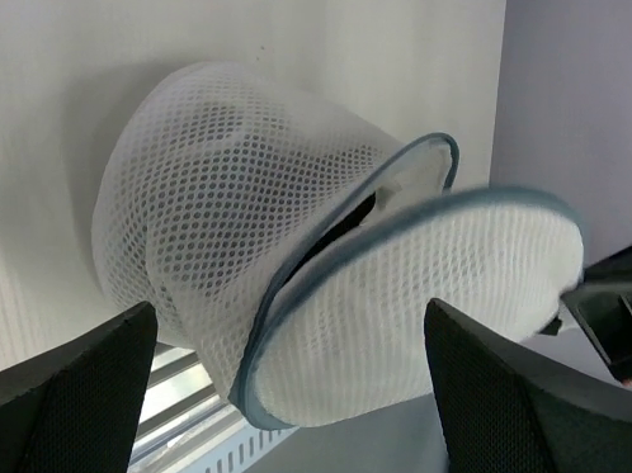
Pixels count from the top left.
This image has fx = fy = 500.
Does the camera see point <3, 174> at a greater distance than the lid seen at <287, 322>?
Yes.
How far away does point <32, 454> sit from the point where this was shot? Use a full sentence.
The distance between the lens and point <32, 454> is 3.0 inches.
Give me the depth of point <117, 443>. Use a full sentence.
The camera is separated from point <117, 443> by 4.5 inches.
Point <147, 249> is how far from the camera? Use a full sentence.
The estimated depth of point <147, 249> from the camera is 8.1 inches.
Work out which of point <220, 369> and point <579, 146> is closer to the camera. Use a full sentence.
Of point <220, 369> and point <579, 146>, the camera is closer to point <220, 369>.
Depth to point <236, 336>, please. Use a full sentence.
The depth of point <236, 336> is 7.3 inches.
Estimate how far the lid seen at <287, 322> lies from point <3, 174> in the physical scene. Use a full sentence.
The real-world distance between point <3, 174> and the lid seen at <287, 322> is approximately 5.6 inches.
